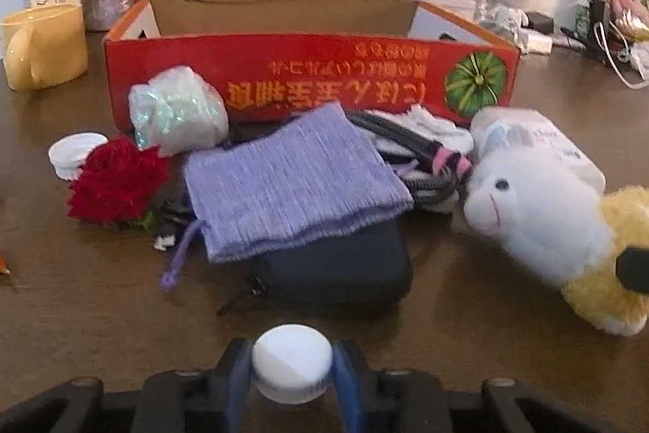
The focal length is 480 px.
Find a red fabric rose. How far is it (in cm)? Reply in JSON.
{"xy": [117, 183], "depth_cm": 24.3}
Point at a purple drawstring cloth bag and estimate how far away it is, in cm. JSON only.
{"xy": [314, 179], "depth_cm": 21.9}
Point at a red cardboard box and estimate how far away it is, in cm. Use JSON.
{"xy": [282, 55], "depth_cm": 33.2}
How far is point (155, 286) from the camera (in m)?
0.22
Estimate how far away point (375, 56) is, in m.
0.34
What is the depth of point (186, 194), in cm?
25.0
